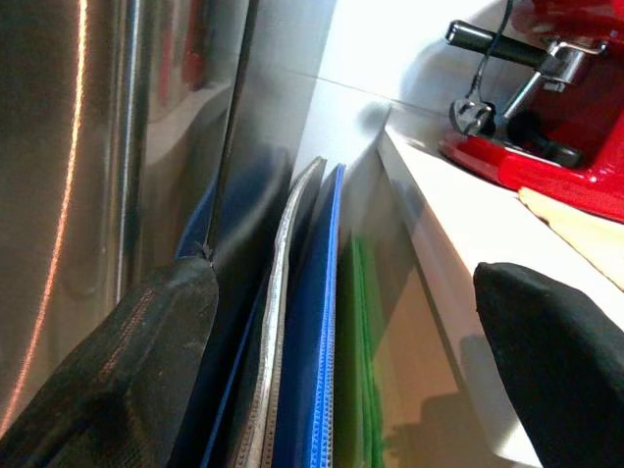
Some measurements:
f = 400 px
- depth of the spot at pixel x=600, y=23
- 39.5 cm
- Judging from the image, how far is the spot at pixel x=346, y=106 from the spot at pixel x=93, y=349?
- 62.3 cm
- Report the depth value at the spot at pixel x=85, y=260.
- 12.0 cm
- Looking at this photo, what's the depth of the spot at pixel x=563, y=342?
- 6.9 cm
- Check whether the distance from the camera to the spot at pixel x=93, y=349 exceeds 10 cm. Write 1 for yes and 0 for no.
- 0
